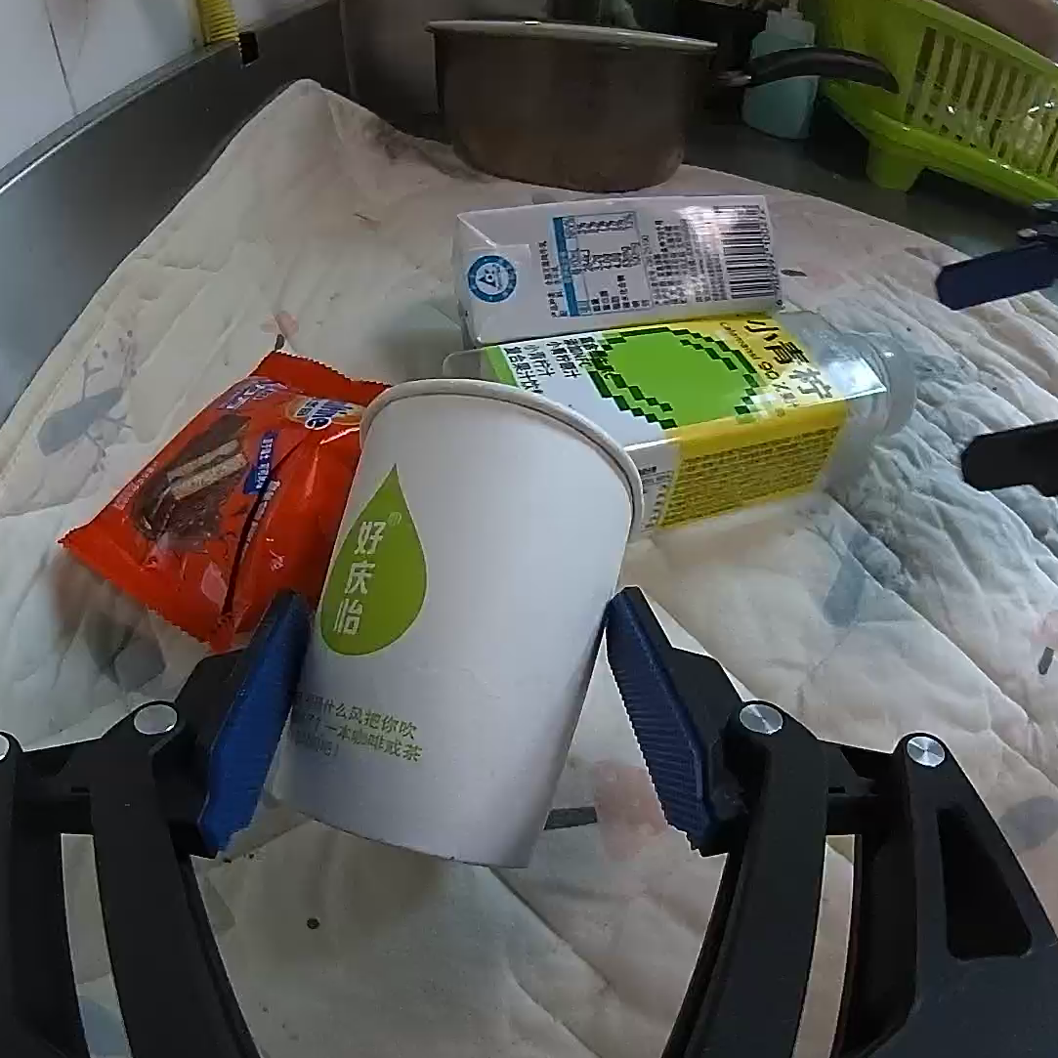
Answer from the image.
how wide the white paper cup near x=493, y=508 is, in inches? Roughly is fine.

2

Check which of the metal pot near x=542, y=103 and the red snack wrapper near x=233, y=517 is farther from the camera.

metal pot

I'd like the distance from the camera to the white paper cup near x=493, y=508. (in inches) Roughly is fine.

4

